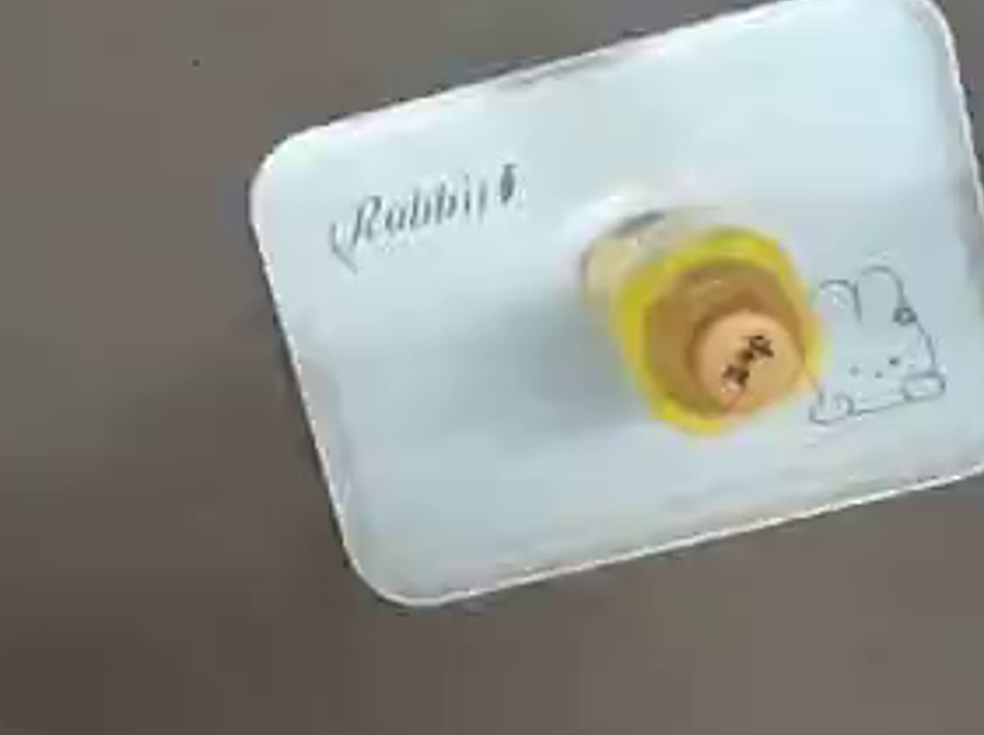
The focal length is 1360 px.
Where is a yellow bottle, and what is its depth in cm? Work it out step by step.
Pixel: (709, 320)
Endpoints: (622, 352), (794, 266)
Size in pixels = sqrt((794 - 622)^2 + (352 - 266)^2) = 192 px
Real size: about 6.0 cm
Depth = focal length * real size / size in pixels = 1360 * 6.0 / 192 = 42.5 cm
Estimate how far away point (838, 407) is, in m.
0.601
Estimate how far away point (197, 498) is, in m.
0.627
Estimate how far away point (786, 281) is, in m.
0.413
